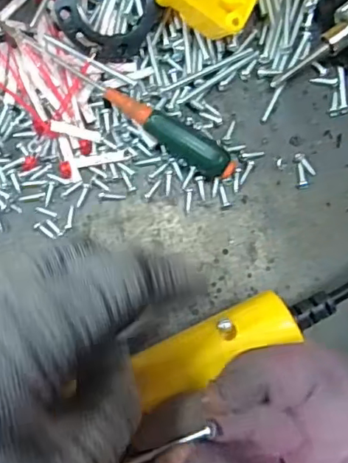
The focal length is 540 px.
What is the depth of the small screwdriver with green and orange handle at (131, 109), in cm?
28.6
